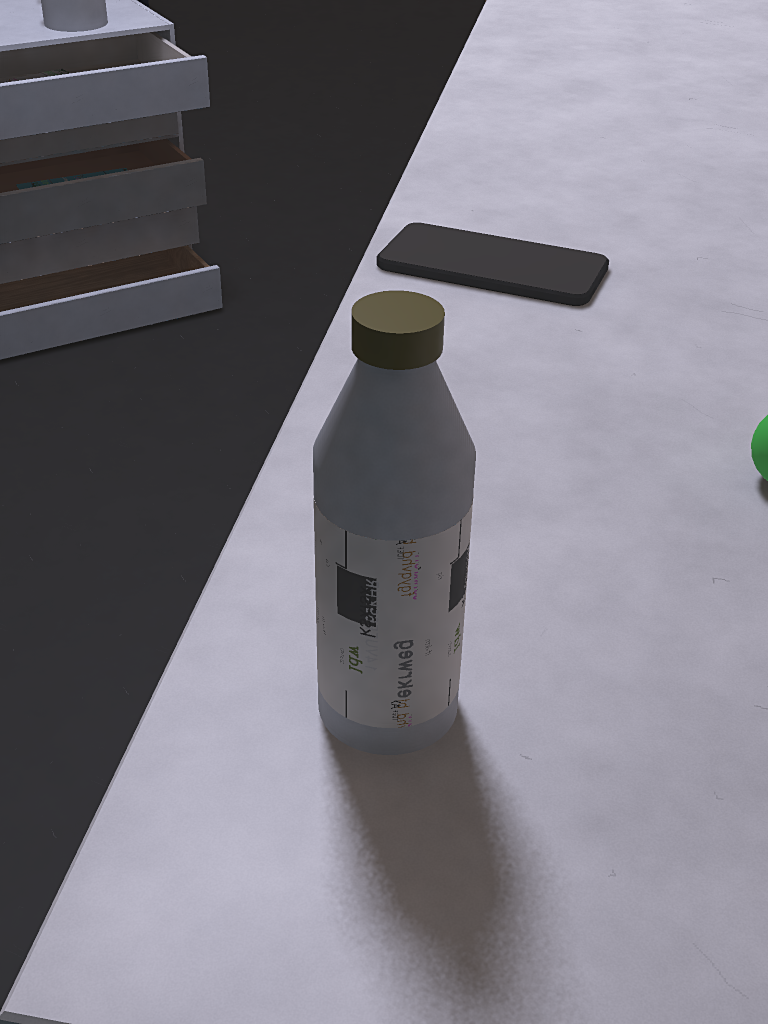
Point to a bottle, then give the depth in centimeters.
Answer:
(392, 534), 40.6 centimeters

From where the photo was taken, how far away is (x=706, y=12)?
138.7 cm

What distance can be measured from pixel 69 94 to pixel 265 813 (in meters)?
1.57

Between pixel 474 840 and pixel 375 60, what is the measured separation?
3.22 meters

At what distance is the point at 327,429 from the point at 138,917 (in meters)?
0.18

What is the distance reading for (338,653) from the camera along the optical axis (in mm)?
448

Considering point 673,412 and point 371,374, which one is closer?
point 371,374

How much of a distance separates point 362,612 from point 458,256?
1.470 ft

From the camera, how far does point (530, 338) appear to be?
29.38 inches

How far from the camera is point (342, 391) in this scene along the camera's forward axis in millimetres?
406

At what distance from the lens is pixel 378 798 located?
45.3 cm

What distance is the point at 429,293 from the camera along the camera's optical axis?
31.26 inches

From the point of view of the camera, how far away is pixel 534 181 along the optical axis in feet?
3.14

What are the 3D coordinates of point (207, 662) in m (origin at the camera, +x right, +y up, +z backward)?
(-0.074, -0.063, -0.510)

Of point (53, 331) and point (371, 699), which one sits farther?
point (53, 331)

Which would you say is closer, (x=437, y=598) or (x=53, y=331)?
(x=437, y=598)

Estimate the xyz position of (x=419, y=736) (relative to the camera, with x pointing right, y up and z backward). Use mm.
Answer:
(14, -87, -468)

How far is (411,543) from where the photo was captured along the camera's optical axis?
1.343 ft
